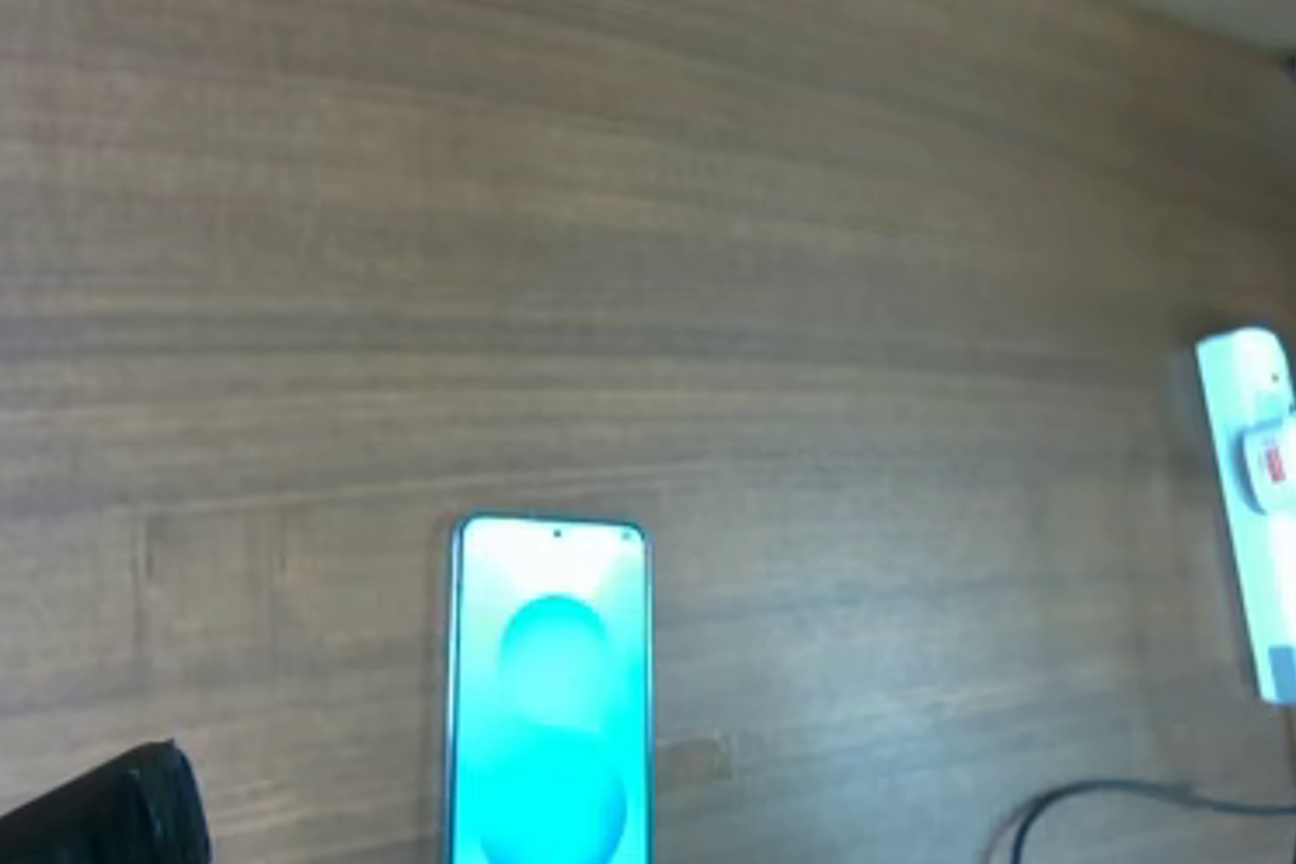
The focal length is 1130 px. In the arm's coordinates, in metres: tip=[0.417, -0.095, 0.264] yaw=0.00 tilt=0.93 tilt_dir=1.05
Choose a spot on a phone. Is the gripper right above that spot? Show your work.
Phone: at (545, 858)
Where the gripper would land: (218, 778)
Gap right in the image ≈ 0.098 m
Gap up in the image ≈ -0.024 m
Image right, in the arm's axes = (cos(yaw), sin(yaw)) = (cos(0.00), sin(0.00)) = (1.000, 0.000)
Image up, in the arm's axes = (-sin(yaw), cos(yaw)) = (0.000, 1.000)
Move = gap right × image right + gap up × image up = 0.098 × (1.000, 0.000) + (-0.024) × (0.000, 1.000) = (0.098, -0.024) m
Goal = tip + move = (0.417, -0.095) + (0.098, -0.024) = (0.515, -0.119) m
Length of the move = √(0.098² + (-0.024)²) = 0.101 m
Lined up (within 0.02 m)? 0.101 ≥ 0.02, so no
